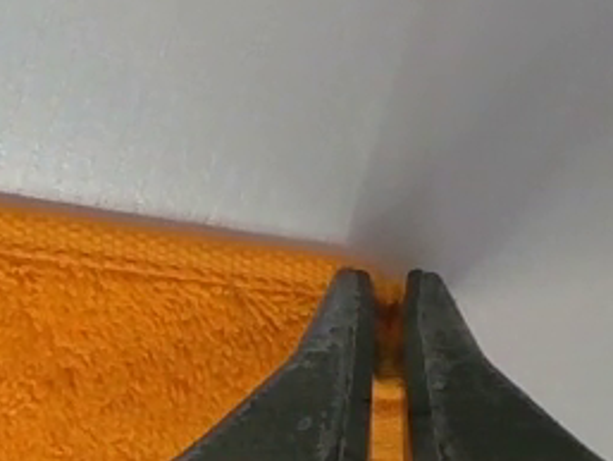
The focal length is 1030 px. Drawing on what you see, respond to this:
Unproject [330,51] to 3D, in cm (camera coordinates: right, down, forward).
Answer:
(0.3, -2.3, 13.2)

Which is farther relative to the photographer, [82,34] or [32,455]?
[32,455]

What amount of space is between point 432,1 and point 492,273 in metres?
0.04

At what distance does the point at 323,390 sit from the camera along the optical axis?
9.9 centimetres

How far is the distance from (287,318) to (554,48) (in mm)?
55

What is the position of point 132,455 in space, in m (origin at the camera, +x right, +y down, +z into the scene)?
(-0.027, 0.035, 0.166)

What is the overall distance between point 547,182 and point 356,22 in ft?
0.12

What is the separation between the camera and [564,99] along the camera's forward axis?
137mm

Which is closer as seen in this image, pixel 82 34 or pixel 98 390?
pixel 82 34

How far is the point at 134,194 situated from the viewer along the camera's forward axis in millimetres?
142

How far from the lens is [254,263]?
0.488 ft

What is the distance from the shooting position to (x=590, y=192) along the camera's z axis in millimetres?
145

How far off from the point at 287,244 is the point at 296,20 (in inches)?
1.32

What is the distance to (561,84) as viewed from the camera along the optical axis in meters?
0.14

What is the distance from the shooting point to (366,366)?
105 mm

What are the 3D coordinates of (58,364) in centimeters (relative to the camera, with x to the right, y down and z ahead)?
(-3.6, 1.9, 15.7)

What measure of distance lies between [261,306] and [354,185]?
0.02 metres

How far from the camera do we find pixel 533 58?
0.13m

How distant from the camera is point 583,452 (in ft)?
0.27
